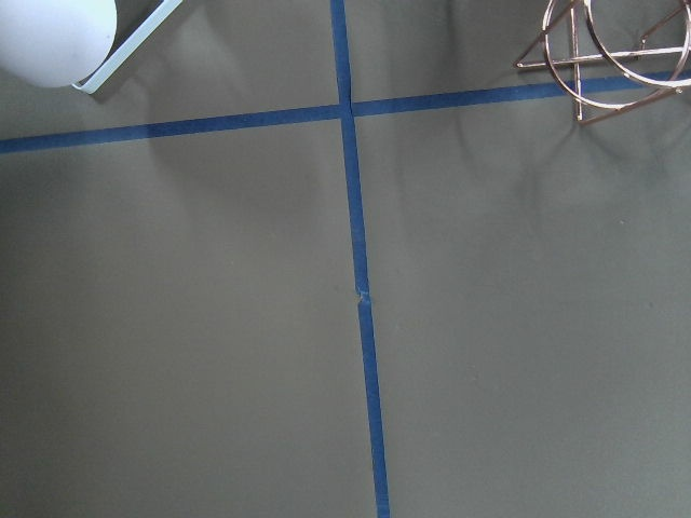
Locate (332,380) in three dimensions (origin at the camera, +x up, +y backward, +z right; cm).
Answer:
(-9.0, -38.0, -1.1)

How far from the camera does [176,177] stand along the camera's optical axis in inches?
14.48

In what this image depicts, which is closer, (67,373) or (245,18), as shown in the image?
(245,18)

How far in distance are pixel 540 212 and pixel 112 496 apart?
394mm

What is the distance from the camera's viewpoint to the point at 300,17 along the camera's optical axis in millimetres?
353

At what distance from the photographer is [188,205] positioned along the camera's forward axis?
0.370 metres

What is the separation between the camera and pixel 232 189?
36.7 centimetres

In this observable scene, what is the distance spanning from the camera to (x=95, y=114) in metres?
0.365

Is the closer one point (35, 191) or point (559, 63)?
point (559, 63)

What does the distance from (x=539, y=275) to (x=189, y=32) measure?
306mm

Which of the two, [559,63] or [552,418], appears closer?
[559,63]

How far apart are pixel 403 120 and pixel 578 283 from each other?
0.568 ft

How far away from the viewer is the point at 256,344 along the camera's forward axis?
0.379 m

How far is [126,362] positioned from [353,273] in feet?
0.612

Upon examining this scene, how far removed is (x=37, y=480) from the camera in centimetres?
39.7

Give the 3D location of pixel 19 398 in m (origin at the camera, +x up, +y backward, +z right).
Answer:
(-0.107, -0.391, -0.255)

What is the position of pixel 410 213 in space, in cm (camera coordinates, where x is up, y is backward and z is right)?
(3.5, -36.4, 4.7)

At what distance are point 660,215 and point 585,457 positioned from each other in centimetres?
18.7

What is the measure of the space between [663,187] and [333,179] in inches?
9.25

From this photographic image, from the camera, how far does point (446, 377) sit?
0.376 m

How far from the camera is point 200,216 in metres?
0.370
